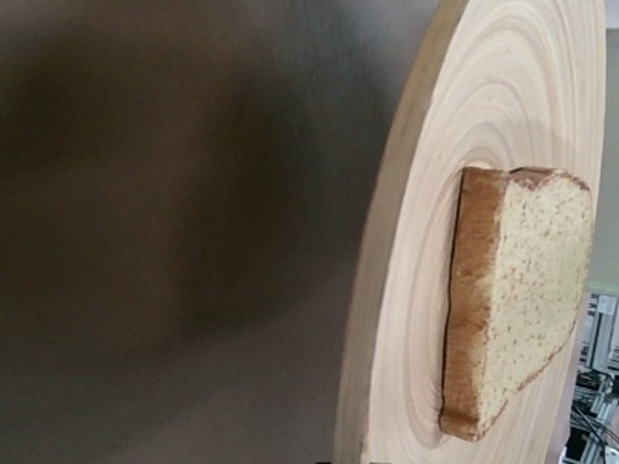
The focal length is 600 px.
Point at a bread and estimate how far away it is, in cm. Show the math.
Pixel: (523, 244)
Edges: (505, 407), (529, 169)
Span in the image = sqrt((529 - 505)^2 + (407 - 169)^2) = 239 px
Actual span ≈ 10.6 cm
Depth = focal length * actual span / span in the image = 600 * 10.6 / 239 = 26.6 cm
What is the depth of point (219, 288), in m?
0.225
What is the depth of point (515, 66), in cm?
22.6
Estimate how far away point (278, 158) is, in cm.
24.0
